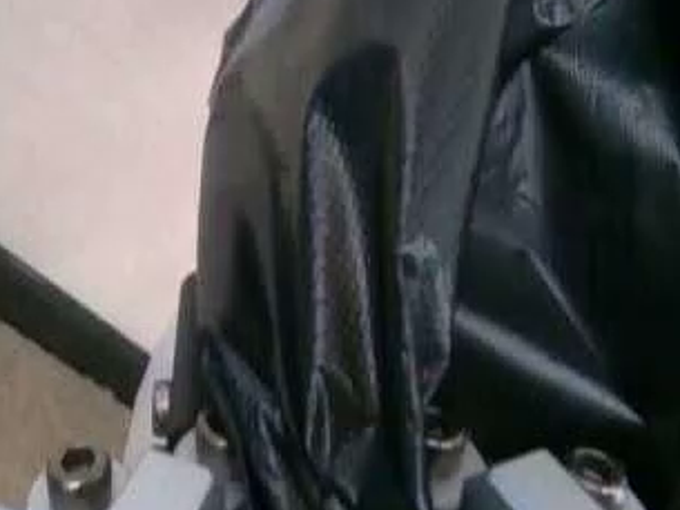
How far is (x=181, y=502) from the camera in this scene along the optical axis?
0.264 ft

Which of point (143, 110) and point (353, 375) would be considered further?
point (143, 110)

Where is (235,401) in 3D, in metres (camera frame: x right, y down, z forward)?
(-0.014, 0.015, 0.096)

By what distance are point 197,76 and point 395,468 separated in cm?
34.3

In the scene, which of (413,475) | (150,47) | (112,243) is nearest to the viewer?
(413,475)

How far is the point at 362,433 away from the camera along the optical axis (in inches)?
3.45

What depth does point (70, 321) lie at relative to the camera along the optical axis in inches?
20.86

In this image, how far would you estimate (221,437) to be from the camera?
96 millimetres

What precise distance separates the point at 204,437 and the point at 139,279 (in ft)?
1.434

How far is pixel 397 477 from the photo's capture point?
8.7 cm

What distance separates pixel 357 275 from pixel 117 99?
0.352 meters

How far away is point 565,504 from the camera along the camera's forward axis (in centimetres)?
8.4

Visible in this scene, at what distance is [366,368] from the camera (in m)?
0.088

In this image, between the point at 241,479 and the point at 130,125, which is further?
the point at 130,125

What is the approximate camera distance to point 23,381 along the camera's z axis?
519mm

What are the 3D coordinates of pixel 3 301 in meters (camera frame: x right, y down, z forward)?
(-0.249, 0.026, 0.503)
